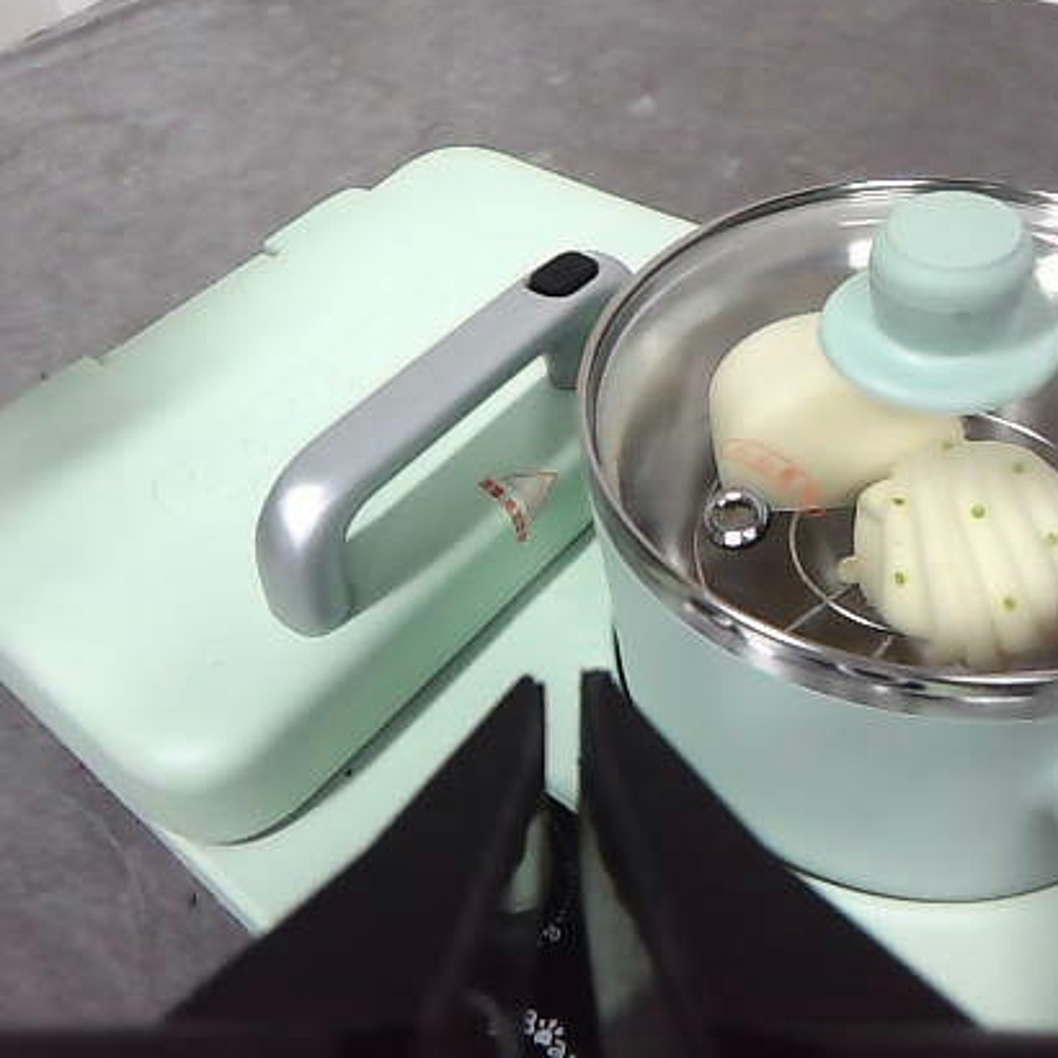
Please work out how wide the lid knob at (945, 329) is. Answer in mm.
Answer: Approximately 43 millimeters
